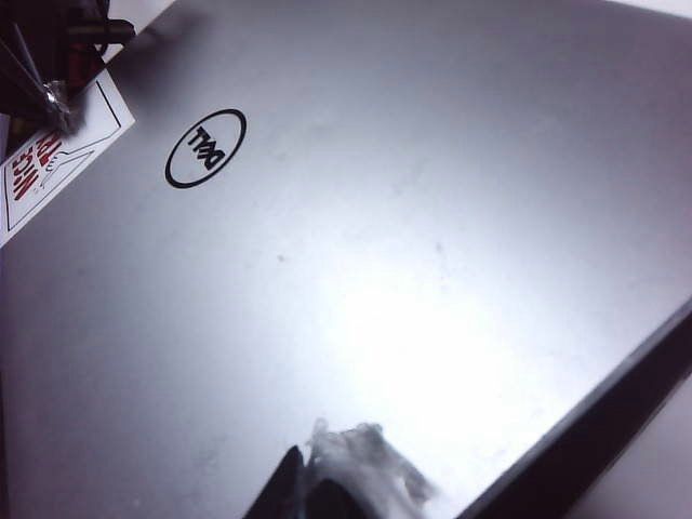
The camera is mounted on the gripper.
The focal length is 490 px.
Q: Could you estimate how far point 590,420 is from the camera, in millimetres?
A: 109
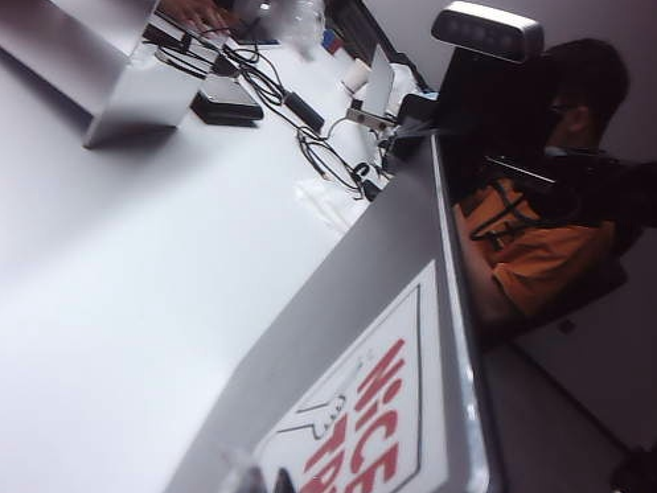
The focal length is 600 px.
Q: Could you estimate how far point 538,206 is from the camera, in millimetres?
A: 506
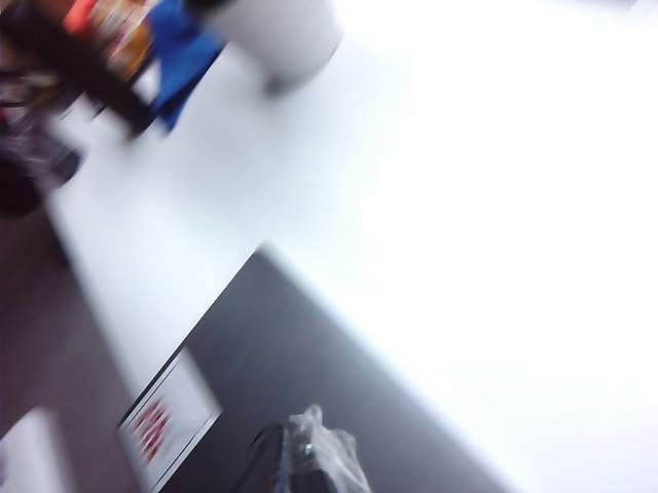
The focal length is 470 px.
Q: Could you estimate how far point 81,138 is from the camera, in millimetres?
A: 864
